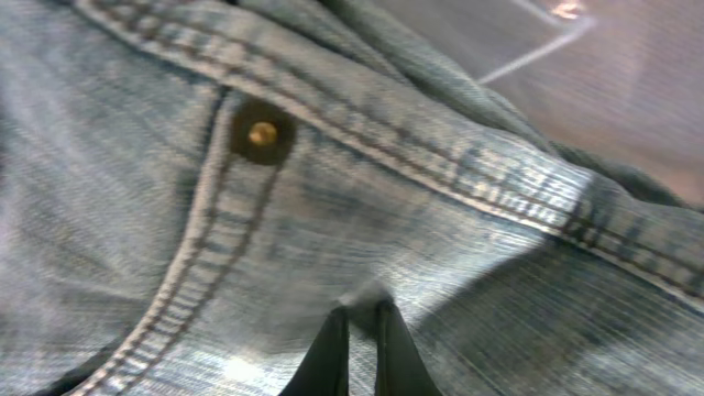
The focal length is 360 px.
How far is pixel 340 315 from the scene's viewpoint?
0.288 feet
